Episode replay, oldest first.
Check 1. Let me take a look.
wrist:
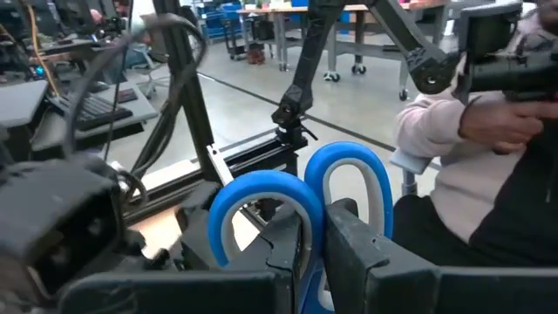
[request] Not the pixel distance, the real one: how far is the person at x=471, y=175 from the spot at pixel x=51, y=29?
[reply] 387.1 centimetres
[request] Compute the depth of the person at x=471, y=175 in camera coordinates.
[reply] 56.1 centimetres
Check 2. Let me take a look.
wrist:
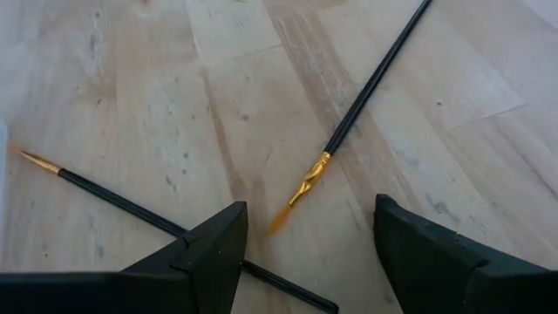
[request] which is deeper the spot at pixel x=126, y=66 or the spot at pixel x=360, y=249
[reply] the spot at pixel x=126, y=66
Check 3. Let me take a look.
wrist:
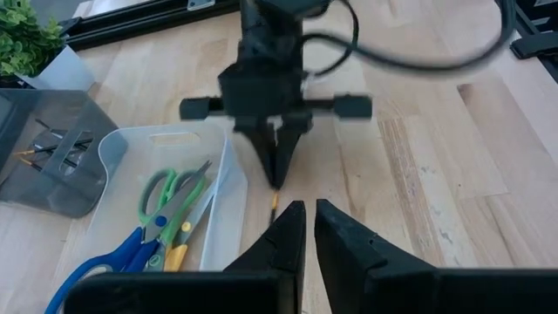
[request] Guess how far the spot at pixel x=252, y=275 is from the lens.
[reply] 3.5 centimetres
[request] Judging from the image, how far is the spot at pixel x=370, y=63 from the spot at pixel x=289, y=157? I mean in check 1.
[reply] 454.4 centimetres
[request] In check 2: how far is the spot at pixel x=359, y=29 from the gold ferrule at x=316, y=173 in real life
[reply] 9.2 centimetres
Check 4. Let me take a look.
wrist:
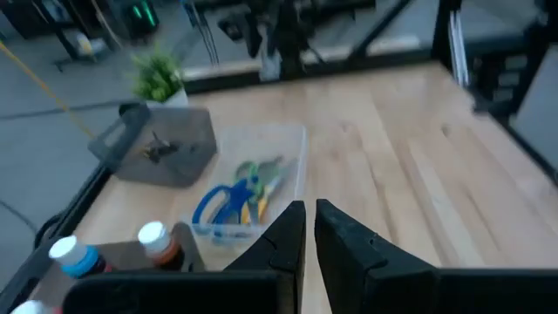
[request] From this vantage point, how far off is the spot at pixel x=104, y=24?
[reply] 406.2 centimetres
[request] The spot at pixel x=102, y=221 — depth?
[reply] 46.6 centimetres
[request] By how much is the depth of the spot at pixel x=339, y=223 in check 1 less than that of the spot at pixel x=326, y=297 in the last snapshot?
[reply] 23.8 centimetres
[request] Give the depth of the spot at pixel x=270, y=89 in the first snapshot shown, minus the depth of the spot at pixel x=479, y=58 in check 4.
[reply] 330.5 centimetres
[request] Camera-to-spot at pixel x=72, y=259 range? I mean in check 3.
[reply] 31.4 centimetres
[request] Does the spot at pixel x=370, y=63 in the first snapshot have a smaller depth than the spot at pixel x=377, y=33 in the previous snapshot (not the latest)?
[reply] no
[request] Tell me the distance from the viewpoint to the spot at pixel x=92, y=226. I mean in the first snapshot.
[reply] 14.7 centimetres
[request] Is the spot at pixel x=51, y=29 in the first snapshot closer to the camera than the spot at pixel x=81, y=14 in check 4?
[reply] yes
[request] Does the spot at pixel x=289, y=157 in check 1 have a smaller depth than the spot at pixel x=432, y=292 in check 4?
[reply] no
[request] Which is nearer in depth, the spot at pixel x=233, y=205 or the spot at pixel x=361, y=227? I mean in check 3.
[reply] the spot at pixel x=361, y=227
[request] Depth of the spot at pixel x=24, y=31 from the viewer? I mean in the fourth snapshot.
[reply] 438.7 centimetres
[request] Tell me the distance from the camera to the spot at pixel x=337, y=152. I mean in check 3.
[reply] 30.7 centimetres
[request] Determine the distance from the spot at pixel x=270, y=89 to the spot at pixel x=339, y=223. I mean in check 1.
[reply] 402.3 centimetres
